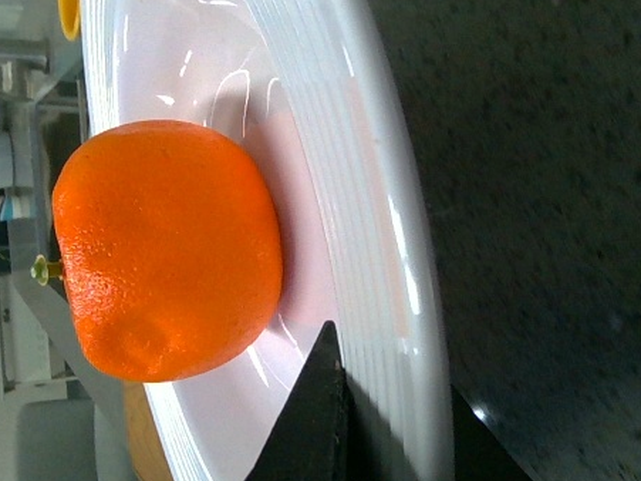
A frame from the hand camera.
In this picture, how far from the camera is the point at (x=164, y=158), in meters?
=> 0.143 m
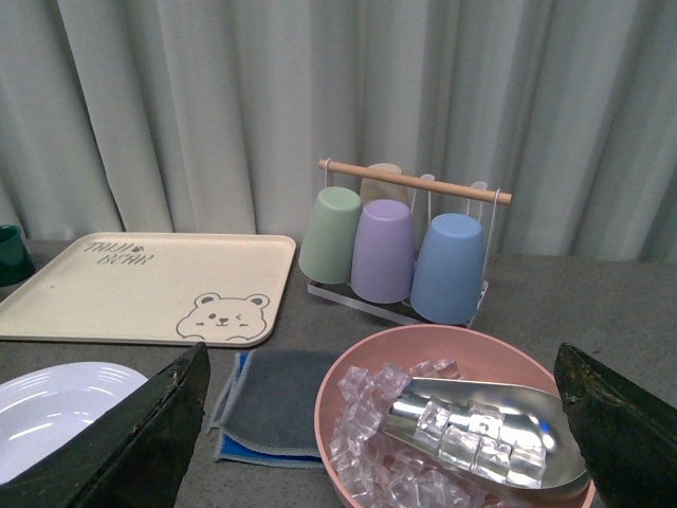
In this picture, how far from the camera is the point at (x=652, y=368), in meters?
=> 0.483 m
